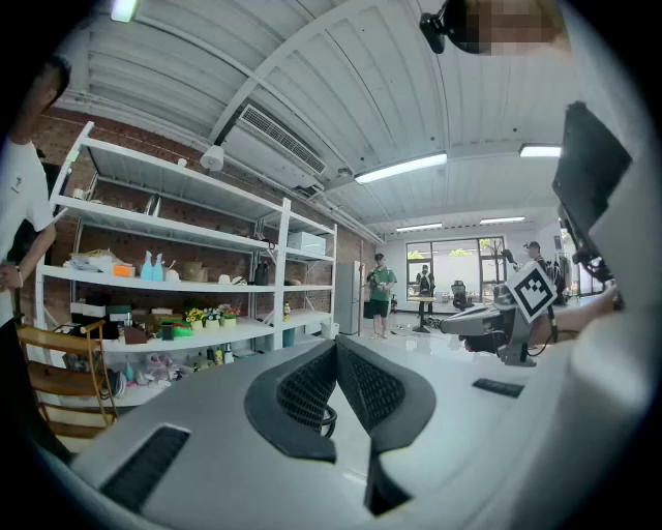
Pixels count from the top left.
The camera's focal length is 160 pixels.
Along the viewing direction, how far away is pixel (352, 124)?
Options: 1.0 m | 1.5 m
1.5 m
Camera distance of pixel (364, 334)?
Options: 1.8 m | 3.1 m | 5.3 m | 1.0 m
3.1 m
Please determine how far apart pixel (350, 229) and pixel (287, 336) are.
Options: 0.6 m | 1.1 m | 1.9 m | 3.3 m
3.3 m
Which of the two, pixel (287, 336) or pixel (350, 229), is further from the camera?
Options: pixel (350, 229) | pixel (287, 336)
pixel (350, 229)
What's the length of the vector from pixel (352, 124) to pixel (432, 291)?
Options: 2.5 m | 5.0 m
5.0 m
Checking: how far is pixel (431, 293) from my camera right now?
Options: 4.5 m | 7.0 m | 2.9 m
4.5 m
